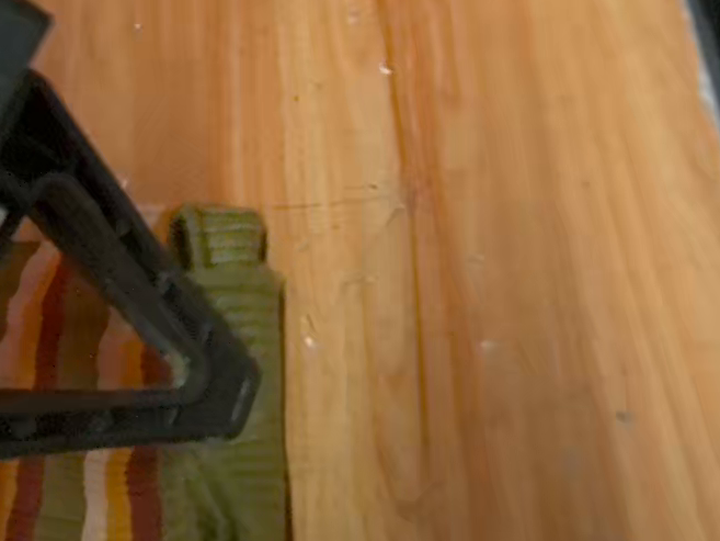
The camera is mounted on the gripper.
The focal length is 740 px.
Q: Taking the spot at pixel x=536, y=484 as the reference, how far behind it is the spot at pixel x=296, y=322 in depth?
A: Approximately 36 millimeters
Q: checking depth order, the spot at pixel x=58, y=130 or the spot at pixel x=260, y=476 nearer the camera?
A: The spot at pixel x=58, y=130
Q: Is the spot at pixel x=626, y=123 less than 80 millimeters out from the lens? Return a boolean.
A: False
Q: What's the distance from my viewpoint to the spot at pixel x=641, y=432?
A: Approximately 136 millimeters
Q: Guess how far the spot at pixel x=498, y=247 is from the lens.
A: Approximately 157 millimeters
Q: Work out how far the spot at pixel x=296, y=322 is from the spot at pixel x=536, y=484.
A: Approximately 65 millimeters
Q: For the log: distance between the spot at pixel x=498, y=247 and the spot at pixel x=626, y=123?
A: Approximately 35 millimeters
